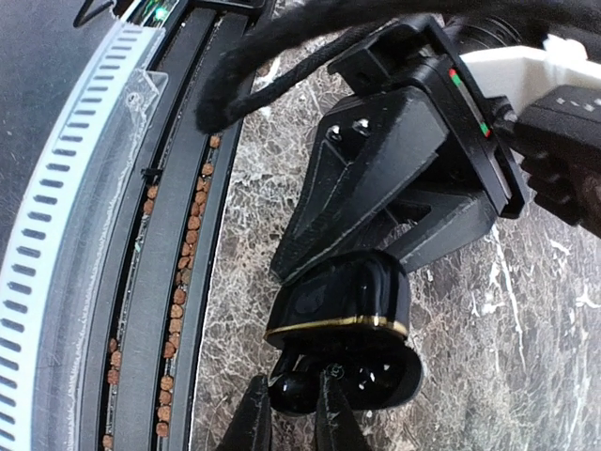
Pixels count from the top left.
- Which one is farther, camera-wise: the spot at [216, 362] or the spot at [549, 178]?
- the spot at [216, 362]
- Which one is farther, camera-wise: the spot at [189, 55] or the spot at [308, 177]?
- the spot at [189, 55]
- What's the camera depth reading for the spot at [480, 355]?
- around 188 millimeters
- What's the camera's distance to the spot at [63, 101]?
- around 174 millimeters
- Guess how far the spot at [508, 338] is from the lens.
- around 197 millimeters
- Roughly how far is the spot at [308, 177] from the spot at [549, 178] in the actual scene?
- around 92 millimeters
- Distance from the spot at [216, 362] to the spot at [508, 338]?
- around 210 millimeters
